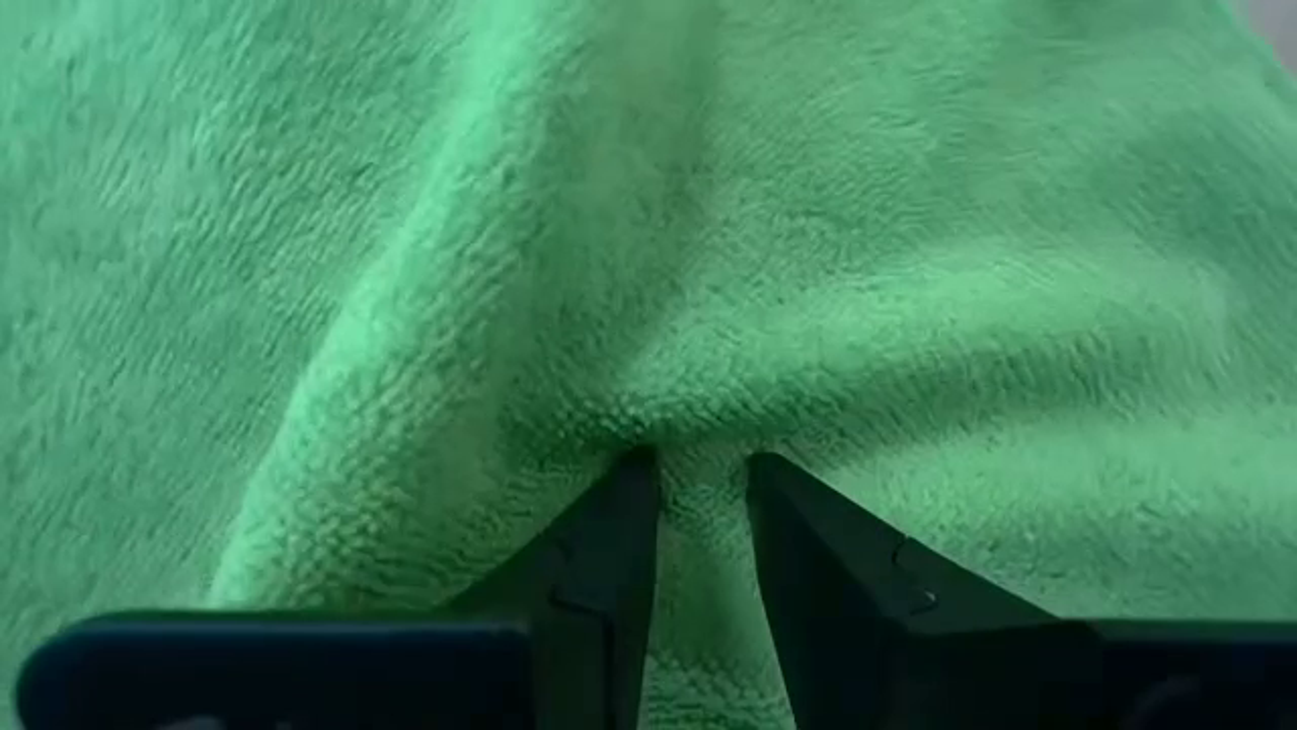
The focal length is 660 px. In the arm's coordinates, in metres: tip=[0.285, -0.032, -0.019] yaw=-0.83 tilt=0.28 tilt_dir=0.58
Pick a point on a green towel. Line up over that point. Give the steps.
Green towel: pixel (698, 439)
Where the gripper would land: (714, 485)
Gap right in the picture: about -0.004 m
Gap up in the picture: about 0.009 m
Picture right, in the arm's axes = (cos(yaw), sin(yaw)) = (cos(-0.83), sin(-0.83)) = (0.675, -0.738)
Picture up, in the arm's axes = (-sin(yaw), cos(yaw)) = (0.738, 0.675)
Move = gap right * picture right + gap up * picture up = -0.004 * (0.675, -0.738) + 0.009 * (0.738, 0.675) = (0.004, 0.009) m
Goal = tip + move = (0.285, -0.032) + (0.004, 0.009) = (0.289, -0.023) m
Distance to move = sqrt(0.004^2 + 0.009^2) = 0.010 m
Lined up already (within 0.02 m)? 0.010 < 0.02, so yes
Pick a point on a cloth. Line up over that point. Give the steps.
Cloth: pixel (606, 203)
Where the gripper would land: (714, 485)
Gap right in the picture: about -0.017 m
Gap up in the picture: about 0.044 m
Picture right, in the arm's axes = (cos(yaw), sin(yaw)) = (cos(-0.83), sin(-0.83)) = (0.675, -0.738)
Picture up, in the arm's axes = (-sin(yaw), cos(yaw)) = (0.738, 0.675)
Move = gap right * picture right + gap up * picture up = -0.017 * (0.675, -0.738) + 0.044 * (0.738, 0.675) = (0.021, 0.042) m
Goal = tip + move = (0.285, -0.032) + (0.021, 0.042) = (0.306, 0.010) m
Distance to move = sqrt(0.021^2 + 0.042^2) = 0.047 m
Lined up already (within 0.02 m)? 0.047 >= 0.02, so no
